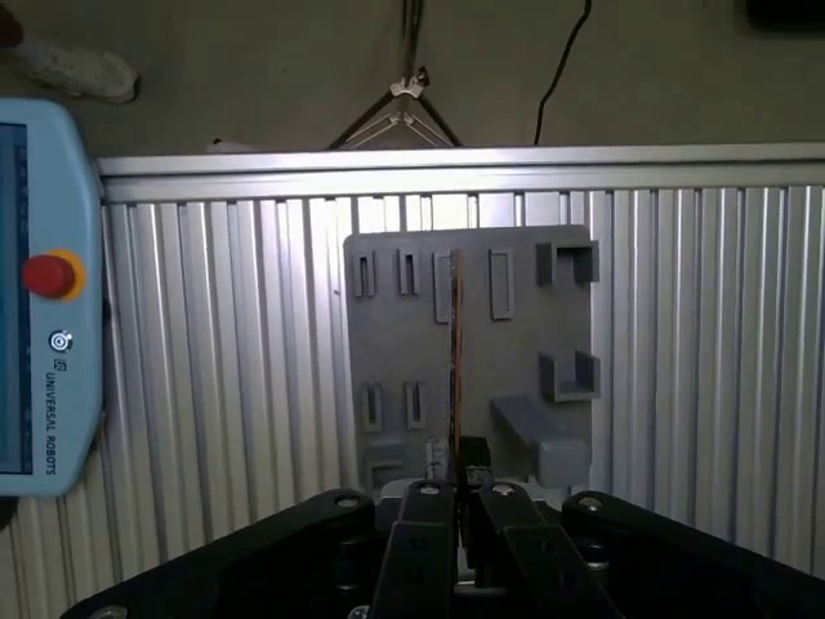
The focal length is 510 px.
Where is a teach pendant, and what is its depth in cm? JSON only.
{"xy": [40, 298], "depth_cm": 36.7}
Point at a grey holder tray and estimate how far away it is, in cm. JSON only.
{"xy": [516, 334], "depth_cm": 43.1}
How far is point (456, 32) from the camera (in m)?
1.161
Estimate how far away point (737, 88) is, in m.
1.222
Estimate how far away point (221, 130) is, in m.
1.134
